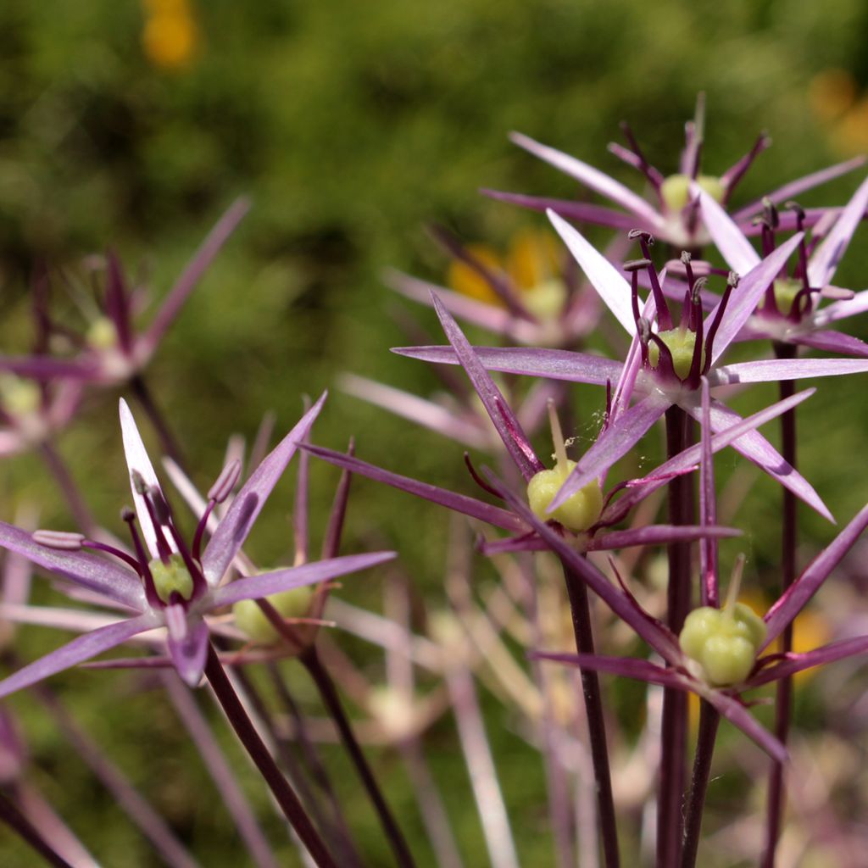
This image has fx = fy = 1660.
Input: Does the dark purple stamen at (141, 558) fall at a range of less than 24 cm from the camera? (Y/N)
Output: Y
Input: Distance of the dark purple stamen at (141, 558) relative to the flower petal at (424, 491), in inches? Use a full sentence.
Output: The estimated distance from the dark purple stamen at (141, 558) to the flower petal at (424, 491) is 0.9 in.
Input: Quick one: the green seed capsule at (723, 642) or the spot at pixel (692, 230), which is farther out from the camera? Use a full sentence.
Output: Of the spot at pixel (692, 230) and the green seed capsule at (723, 642), the more distant from the viewpoint is the spot at pixel (692, 230).
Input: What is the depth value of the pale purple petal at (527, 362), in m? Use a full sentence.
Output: From where the picture was taken, the pale purple petal at (527, 362) is about 0.105 m away.
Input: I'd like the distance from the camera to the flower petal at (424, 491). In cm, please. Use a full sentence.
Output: The depth of the flower petal at (424, 491) is 9.5 cm.
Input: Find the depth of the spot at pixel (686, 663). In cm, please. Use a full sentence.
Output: The depth of the spot at pixel (686, 663) is 10.2 cm.
